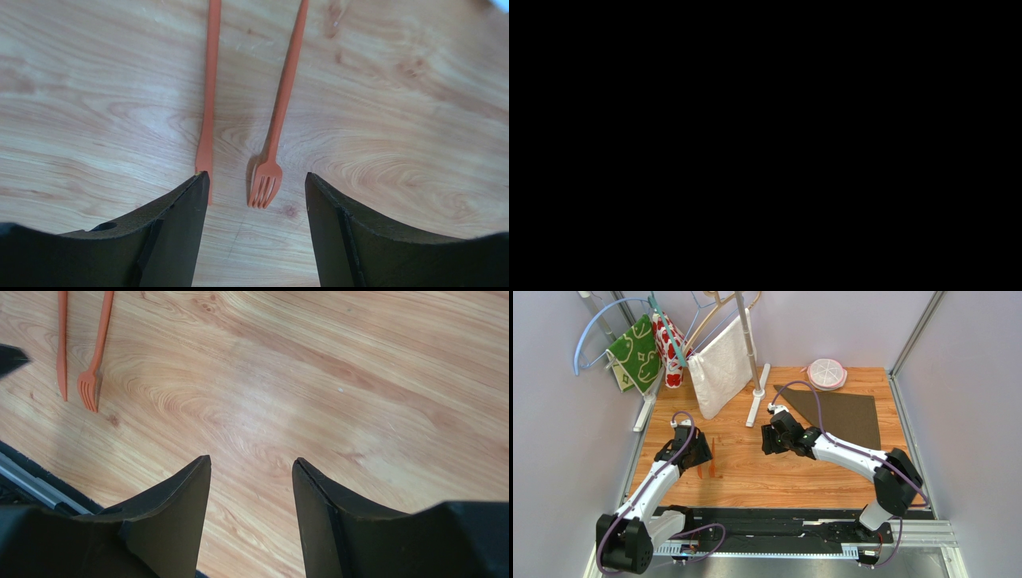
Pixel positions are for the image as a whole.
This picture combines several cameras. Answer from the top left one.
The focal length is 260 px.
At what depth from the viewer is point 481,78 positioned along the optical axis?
243 mm

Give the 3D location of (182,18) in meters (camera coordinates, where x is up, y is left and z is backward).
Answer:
(0.092, 0.055, -0.186)

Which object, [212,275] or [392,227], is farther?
[212,275]

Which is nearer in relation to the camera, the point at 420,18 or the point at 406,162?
the point at 420,18

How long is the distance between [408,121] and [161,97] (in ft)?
0.721

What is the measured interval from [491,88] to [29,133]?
0.401 metres

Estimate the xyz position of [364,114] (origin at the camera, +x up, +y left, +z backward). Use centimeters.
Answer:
(2.8, -9.6, -23.1)

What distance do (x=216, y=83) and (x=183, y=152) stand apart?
0.062 m

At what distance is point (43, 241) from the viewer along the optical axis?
39mm

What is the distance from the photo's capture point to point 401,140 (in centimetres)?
24.5

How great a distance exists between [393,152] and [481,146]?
102 mm

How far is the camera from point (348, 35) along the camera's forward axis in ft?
0.691

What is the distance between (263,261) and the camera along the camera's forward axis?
0.822 ft

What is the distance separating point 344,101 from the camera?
22.4 cm

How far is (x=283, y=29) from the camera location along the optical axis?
201mm

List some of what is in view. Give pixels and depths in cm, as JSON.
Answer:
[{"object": "thin orange plastic fork", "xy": [281, 107], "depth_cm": 21.2}, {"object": "thin orange plastic knife", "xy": [210, 90], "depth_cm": 20.0}]

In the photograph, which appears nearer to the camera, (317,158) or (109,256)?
(109,256)

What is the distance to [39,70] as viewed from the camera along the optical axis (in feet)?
0.585
